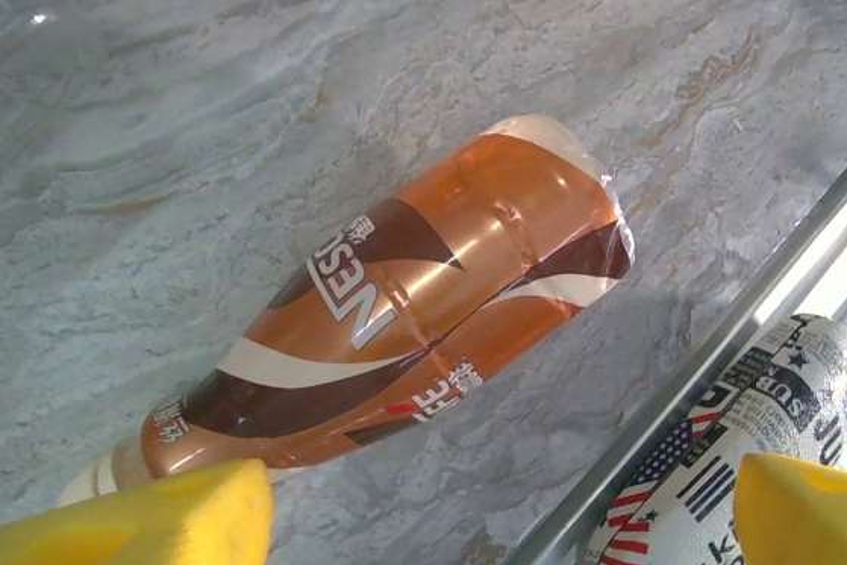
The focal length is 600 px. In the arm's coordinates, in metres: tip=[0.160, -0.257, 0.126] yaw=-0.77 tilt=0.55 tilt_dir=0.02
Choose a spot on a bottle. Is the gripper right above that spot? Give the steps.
Bottle: pixel (440, 285)
Spot straight below the gripper: (408, 399)
Gap right in the picture ≈ 0.005 m
Gap up in the picture ≈ 0.027 m
Picture right, in the arm's axes = (cos(yaw), sin(yaw)) = (cos(-0.77), sin(-0.77)) = (0.718, -0.696)
Picture up, in the arm's axes = (-sin(yaw), cos(yaw)) = (0.696, 0.718)
Move = gap right × picture right + gap up × picture up = 0.005 × (0.718, -0.696) + 0.027 × (0.696, 0.718) = (0.022, 0.016) m
New position = tip + move = (0.160, -0.257) + (0.022, 0.016) = (0.182, -0.241) m
Distance to move = √(0.022² + 0.016²) = 0.027 m
Lined up (within 0.02 m)? 0.027 ≥ 0.02, so no
